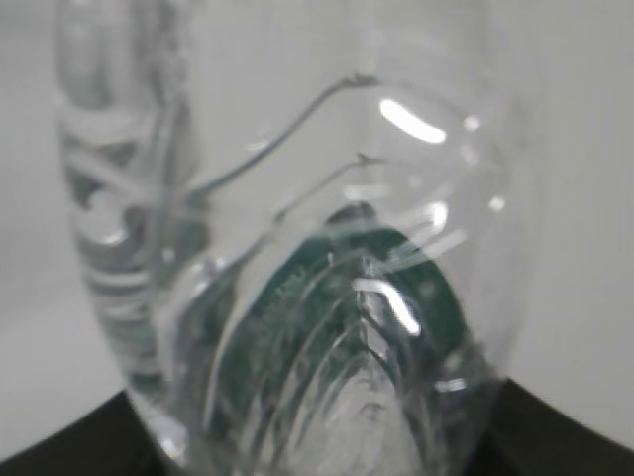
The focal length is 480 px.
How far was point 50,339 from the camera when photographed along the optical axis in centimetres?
23.8

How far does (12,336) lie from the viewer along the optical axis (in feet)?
0.723

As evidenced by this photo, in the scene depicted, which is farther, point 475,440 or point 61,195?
point 61,195

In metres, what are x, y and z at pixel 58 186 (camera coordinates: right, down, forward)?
(-0.123, -0.016, 0.232)

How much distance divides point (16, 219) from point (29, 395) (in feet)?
0.279

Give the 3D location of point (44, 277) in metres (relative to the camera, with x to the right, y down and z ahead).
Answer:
(-0.129, 0.027, 0.230)

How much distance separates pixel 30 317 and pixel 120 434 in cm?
19.2

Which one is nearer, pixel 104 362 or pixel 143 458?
pixel 143 458

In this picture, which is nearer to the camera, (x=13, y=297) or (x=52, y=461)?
(x=52, y=461)

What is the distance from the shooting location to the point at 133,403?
0.259 feet

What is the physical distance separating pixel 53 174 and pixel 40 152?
12 mm

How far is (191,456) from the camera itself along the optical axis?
84 mm

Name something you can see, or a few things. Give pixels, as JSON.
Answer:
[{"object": "dark green label", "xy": [396, 297]}]

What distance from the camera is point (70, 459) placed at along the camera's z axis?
0.062 m

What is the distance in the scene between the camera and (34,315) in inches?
9.00

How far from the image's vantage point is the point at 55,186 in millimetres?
230

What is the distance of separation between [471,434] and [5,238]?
0.694 ft

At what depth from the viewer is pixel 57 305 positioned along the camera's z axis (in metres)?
0.239
